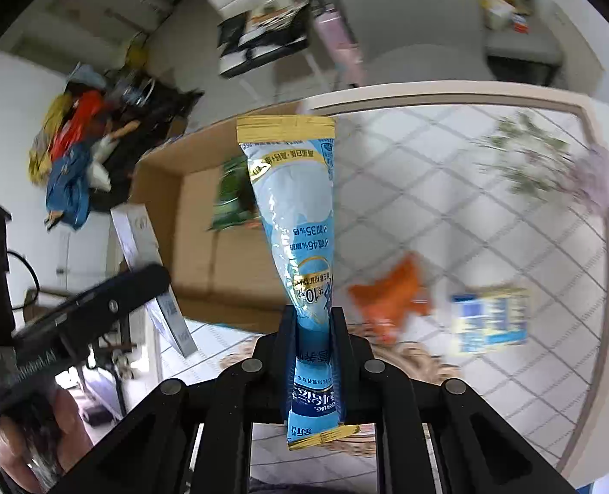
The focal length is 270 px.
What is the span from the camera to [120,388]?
179.2cm

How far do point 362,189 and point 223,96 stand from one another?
168.0 centimetres

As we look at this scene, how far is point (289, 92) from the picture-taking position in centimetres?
131.2

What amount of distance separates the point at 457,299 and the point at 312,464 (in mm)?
344

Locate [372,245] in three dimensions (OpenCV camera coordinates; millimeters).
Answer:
(85, -2, 329)

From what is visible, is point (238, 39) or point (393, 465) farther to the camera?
point (238, 39)

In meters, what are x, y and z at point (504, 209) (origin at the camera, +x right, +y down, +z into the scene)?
(0.247, -0.047, 0.259)

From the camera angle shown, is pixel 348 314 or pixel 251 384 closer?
pixel 251 384

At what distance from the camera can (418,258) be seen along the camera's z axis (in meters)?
0.303

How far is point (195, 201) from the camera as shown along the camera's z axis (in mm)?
465

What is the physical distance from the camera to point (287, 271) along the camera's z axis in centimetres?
10.4

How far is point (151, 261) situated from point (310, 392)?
11.2 centimetres

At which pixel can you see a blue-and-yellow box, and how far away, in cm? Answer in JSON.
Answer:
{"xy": [490, 320], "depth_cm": 21.9}

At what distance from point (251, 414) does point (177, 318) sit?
11.1 cm

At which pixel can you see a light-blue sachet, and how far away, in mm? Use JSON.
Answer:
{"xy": [297, 221], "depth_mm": 101}

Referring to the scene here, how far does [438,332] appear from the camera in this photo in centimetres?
28.2

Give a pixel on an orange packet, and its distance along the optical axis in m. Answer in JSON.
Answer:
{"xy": [394, 299], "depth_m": 0.265}

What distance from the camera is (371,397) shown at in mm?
69

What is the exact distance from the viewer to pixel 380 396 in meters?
0.067

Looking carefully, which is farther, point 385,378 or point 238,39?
point 238,39
